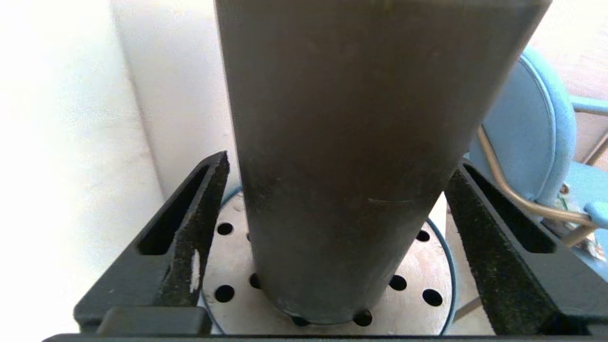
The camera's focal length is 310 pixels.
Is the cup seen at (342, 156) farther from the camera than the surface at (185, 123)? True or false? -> False.
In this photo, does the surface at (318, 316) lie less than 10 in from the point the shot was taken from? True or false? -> True.
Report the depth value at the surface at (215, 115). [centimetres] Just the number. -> 15.1
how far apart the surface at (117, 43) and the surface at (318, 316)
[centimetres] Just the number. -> 11.8
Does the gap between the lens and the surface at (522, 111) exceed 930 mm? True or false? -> False.
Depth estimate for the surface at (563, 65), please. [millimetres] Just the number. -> 900
